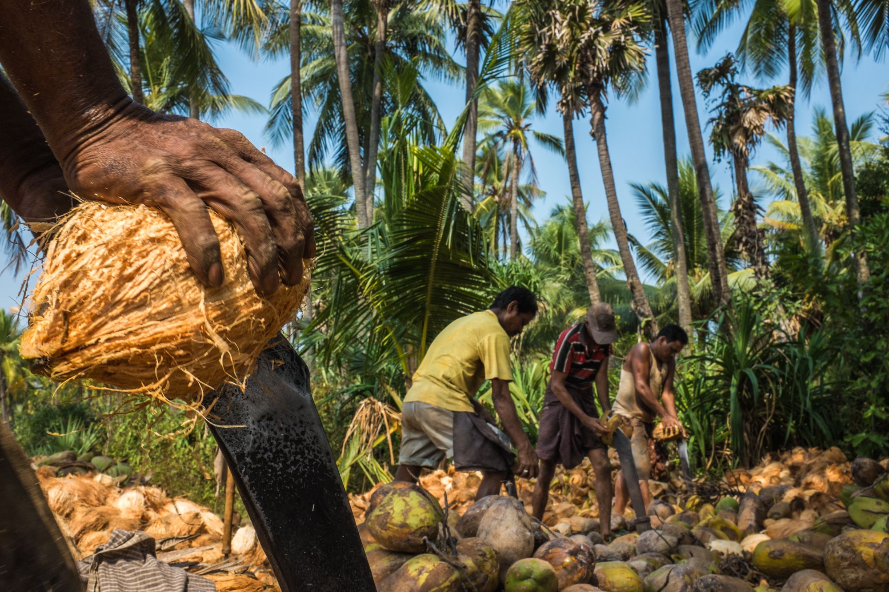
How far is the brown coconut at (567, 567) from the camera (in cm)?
265.4
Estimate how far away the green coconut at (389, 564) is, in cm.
248.0
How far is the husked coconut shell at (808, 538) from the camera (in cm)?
338.7
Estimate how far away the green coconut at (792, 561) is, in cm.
309.8
